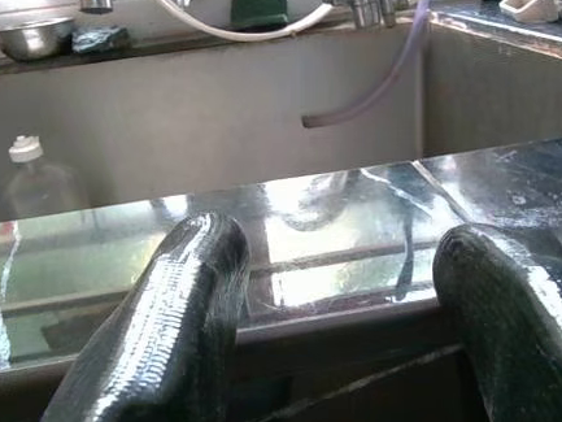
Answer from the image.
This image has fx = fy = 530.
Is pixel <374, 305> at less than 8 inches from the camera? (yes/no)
yes
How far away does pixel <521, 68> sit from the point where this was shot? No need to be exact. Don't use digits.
fifteen inches
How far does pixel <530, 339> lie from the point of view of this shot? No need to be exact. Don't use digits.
three inches
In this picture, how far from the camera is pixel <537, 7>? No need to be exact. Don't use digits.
sixteen inches
